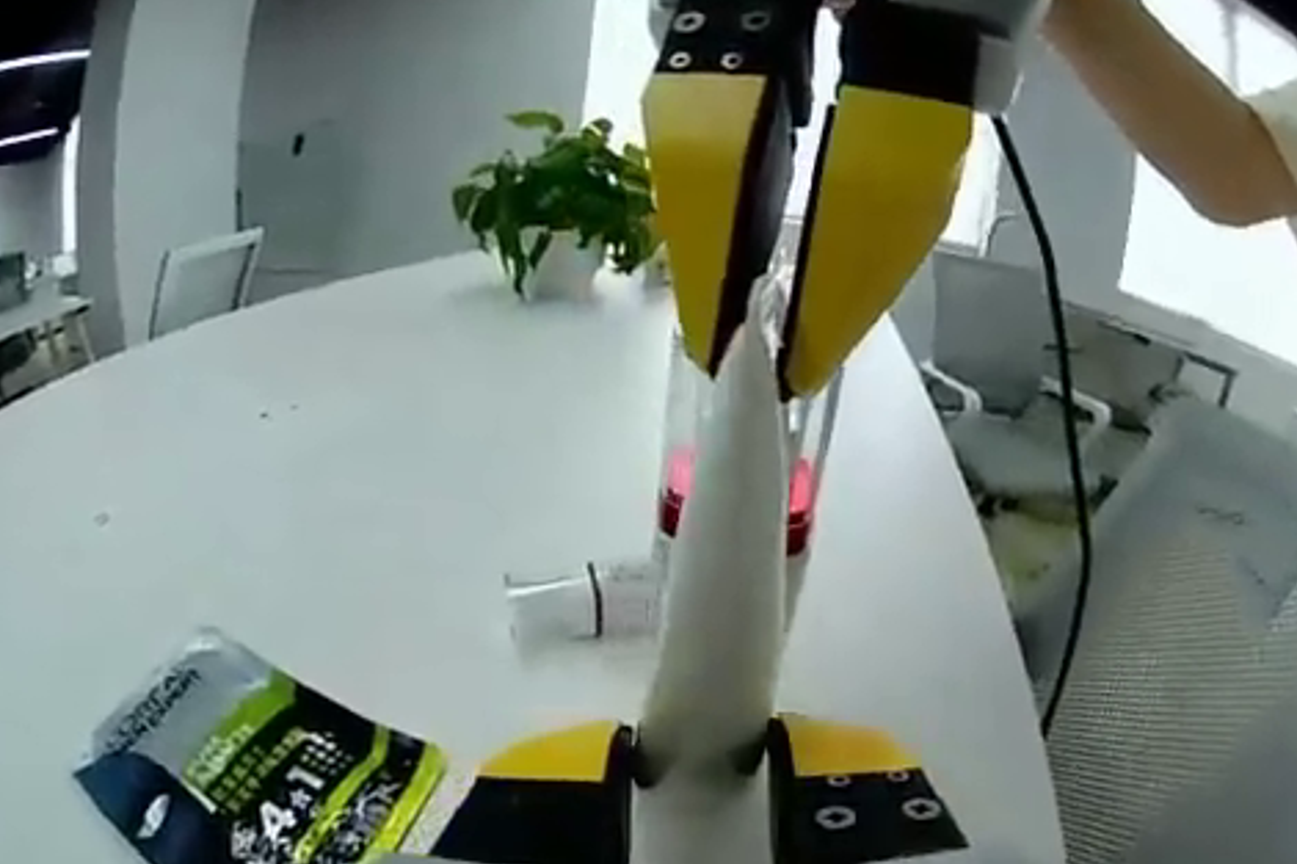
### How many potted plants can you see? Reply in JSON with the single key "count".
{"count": 1}

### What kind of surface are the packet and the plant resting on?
They are on a white table with a curved edge.

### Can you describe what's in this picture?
Two black-and-yellow grippers hold a long white object upright by its top and lower part, with a colourful packet, a clear container with a red band and a leafy plant behind it.

### Is the white tube at <718, 581> more than 30 millimeters wide, edge to edge? (Y/N)
N

